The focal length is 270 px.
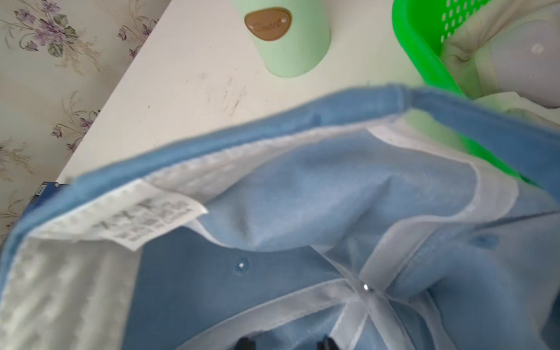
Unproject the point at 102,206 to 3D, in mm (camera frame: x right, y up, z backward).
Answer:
(-41, -7, -62)

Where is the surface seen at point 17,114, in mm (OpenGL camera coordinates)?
(-474, 100, -497)

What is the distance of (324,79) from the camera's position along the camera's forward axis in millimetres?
383

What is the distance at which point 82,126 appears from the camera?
1.918 ft

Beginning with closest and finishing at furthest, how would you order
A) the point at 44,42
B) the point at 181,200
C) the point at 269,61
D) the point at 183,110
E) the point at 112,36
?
the point at 181,200 → the point at 269,61 → the point at 183,110 → the point at 44,42 → the point at 112,36

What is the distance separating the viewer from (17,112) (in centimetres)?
49.7

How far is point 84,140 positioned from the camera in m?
0.54

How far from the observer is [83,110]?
0.58 metres

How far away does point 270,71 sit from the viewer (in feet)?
1.36

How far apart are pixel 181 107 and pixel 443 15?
0.38 m

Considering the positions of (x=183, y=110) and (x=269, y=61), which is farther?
(x=183, y=110)

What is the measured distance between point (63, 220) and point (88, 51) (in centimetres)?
63.1

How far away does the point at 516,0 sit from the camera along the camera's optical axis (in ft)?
0.95

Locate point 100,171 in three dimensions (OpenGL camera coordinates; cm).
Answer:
(-4.0, 0.0, -6.1)

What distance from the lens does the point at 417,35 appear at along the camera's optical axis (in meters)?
0.25

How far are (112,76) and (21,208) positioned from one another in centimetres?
31.4

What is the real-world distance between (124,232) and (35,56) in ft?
2.00

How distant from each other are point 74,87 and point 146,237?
631mm

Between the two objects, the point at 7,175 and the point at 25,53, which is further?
the point at 7,175

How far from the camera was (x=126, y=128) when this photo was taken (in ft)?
1.65

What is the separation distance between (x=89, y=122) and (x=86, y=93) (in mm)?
57

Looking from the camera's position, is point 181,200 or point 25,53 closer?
point 181,200

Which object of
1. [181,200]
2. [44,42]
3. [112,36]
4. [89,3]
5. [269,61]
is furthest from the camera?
[112,36]
